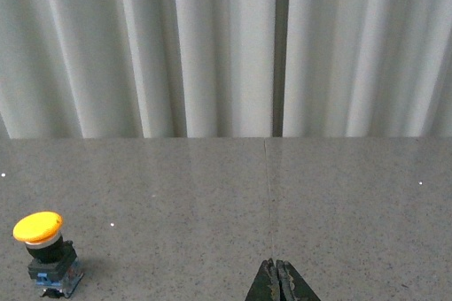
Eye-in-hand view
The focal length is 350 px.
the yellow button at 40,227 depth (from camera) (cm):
30.3
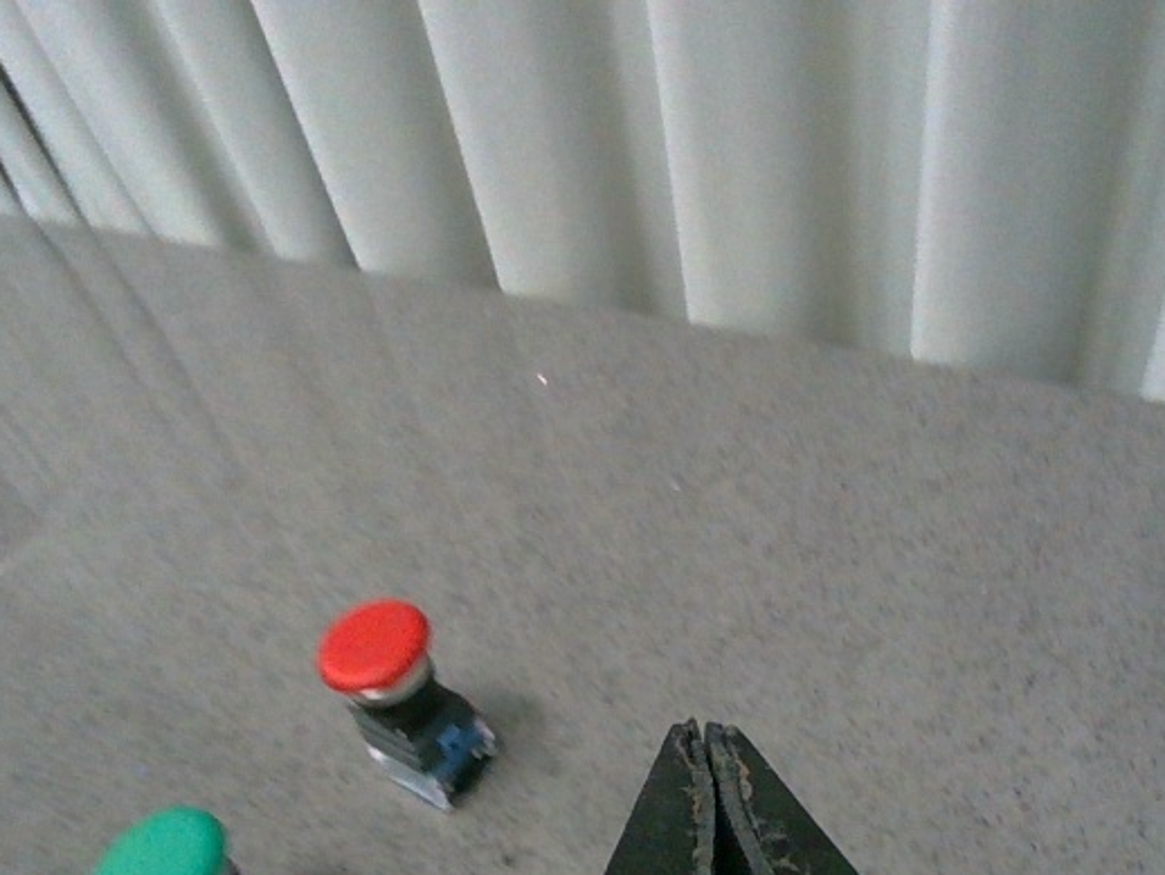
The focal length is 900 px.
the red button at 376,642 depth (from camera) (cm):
28.7
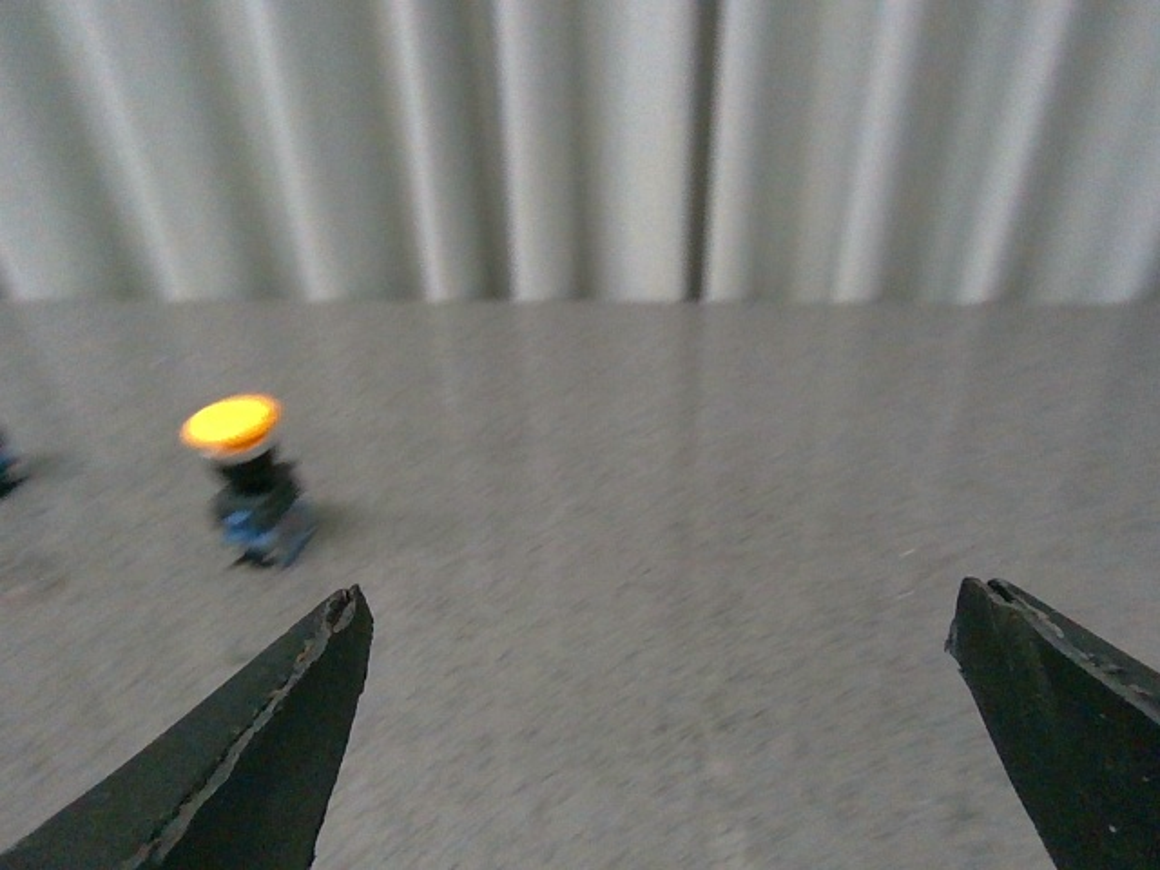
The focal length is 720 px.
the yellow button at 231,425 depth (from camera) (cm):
32.2
